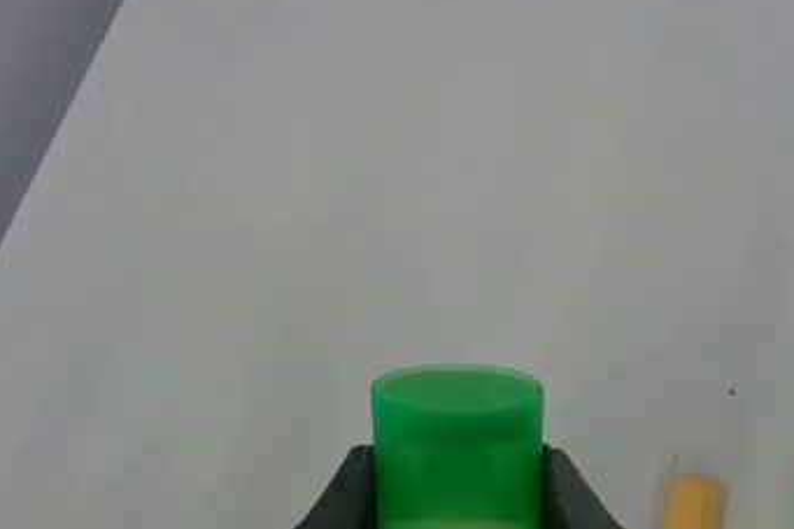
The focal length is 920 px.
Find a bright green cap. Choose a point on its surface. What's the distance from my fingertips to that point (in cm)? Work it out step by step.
Where the fingertips would meet: at (461, 473), depth ≈ 14.9 cm
Bright green cap: at (459, 429), depth ≈ 13.2 cm
Forward = object depth - fingertip depth = 13.2 - 14.9 = -1.7 cm
Right of the fingertips ≈ 0.0 cm
Down from the fingertips ≈ -0.9 cm
Total distance = √(forward² + right² + down²) = √((-1.7)² + 0.0² + (-0.9)²) = 1.9 cm
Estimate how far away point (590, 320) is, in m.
0.471
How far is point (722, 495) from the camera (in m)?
0.412
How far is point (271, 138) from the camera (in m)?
0.608
